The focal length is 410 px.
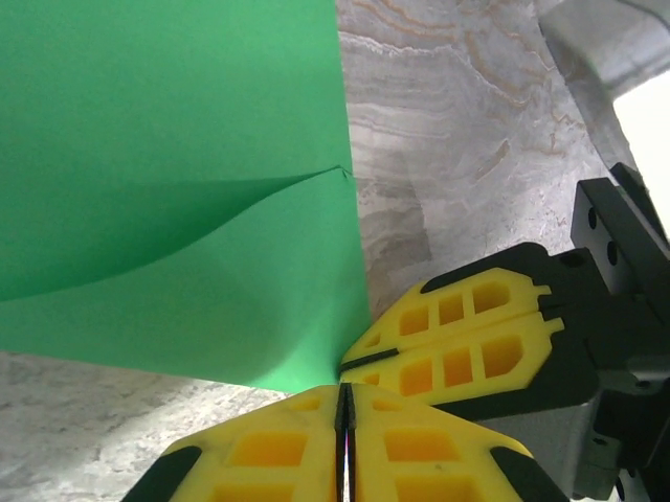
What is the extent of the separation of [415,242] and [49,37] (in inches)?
4.33

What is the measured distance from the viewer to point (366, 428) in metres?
0.068

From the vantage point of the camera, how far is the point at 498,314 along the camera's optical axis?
0.107 metres

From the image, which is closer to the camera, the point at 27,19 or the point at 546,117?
the point at 27,19

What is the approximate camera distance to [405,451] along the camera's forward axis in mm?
70

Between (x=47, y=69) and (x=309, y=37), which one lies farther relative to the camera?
(x=309, y=37)

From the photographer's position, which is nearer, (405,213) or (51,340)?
(51,340)

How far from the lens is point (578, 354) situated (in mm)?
88

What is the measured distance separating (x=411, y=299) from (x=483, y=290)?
2.3cm

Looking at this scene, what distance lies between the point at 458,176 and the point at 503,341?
6.8 centimetres

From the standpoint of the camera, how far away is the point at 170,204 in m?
0.082

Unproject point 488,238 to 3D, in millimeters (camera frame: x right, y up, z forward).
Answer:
(63, 5, 175)

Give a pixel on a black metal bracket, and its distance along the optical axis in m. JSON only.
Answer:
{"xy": [607, 224], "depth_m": 0.110}

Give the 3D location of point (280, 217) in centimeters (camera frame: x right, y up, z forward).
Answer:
(-1.4, 0.8, 9.9)

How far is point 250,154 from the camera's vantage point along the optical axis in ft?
0.302

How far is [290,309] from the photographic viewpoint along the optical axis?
0.108 meters

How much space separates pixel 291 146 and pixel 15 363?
0.070m

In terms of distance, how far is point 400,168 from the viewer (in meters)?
0.127
